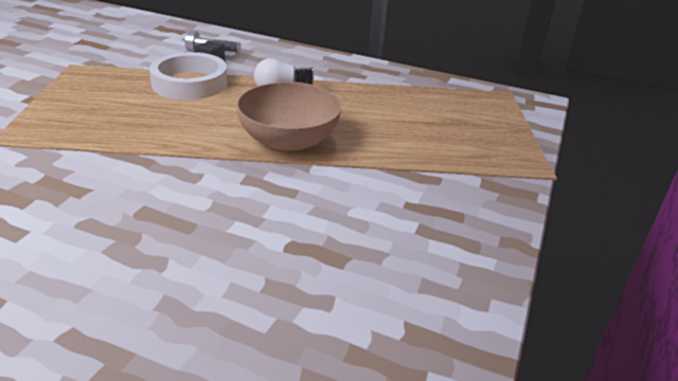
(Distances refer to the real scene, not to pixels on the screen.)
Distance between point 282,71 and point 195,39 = 19 cm
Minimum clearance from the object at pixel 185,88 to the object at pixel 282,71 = 4 cm
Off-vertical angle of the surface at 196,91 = 0°
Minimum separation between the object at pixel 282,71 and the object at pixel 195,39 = 10 cm
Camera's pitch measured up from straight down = 56°
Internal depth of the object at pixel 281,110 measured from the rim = 4 cm
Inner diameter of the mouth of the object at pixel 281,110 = 11 cm
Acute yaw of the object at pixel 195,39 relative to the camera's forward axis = 82°
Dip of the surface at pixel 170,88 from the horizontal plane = 90°
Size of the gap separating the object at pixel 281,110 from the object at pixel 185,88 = 9 cm
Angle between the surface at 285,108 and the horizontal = 49°
